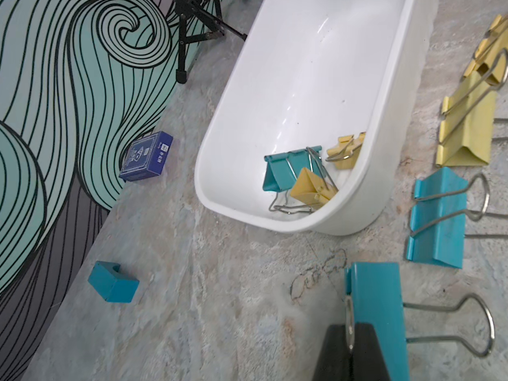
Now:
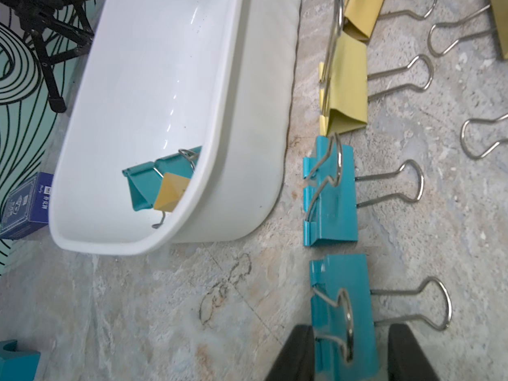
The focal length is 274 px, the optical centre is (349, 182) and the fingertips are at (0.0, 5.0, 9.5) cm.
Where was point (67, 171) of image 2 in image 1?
[214, 142]
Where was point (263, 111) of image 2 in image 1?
[394, 133]
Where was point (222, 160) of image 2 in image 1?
[366, 172]
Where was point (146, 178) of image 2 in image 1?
[280, 166]
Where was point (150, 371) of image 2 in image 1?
[237, 325]
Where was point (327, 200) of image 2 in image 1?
[445, 227]
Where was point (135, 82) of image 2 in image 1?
[269, 78]
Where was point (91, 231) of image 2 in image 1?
[224, 197]
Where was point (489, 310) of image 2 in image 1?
out of view
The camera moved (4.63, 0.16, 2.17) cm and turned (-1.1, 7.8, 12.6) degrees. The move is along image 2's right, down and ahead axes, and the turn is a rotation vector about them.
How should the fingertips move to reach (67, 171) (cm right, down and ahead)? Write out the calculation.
In image 1: (214, 142)
Lens distortion: small
Without the rotation = (214, 142) rotated by (1.1, -7.8, -12.6) degrees = (157, 170)
Disparity in x = 157 - 67 = 90 px
Pixels from centre = 157 - 349 = -192 px
Depth = (focal length * move right - pixels from centre * move ahead) / disparity = (274 * 4.63 - (-192) * 2.17) / 90 = (1268.62 - (-416.64)) / 90 = 1685.26 / 90 = 18.7 cm
Right of the camera = (x - centre x) * depth / focal length = (67 - 349) * 18.7 / 274 = -19.2 cm
Down from the camera = (y - centre y) * depth / focal length = (171 - 182) * 18.7 / 274 = -0.8 cm
Offset = (right, down, depth) - fingertips = (-19.2, -0.8, 18.7) - (0.0, 5.0, 9.5) = (-19.2, -5.8, 9.2) cm
Between the fingers? no
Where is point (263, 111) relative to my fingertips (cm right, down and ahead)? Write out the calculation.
In image 1: (394, 133)
Lens distortion: small
Without the rotation = (394, 133) rotated by (1.1, -7.8, -12.6) degrees = (344, 124)
Disparity in x = 344 - 263 = 81 px
Pixels from centre = 344 - 349 = -5 px
Depth = (focal length * move right - pixels from centre * move ahead) / disparity = (274 * 4.63 - (-5) * 2.17) / 81 = (1268.62 - (-10.85)) / 81 = 1279.47 / 81 = 15.8 cm
Right of the camera ~ -5.0 cm
Down from the camera ~ -3.8 cm
Offset = (right, down, depth) - fingertips = (-5.0, -3.8, 15.8) - (0.0, 5.0, 9.5) = (-5.0, -8.8, 6.3) cm
Between the fingers? no
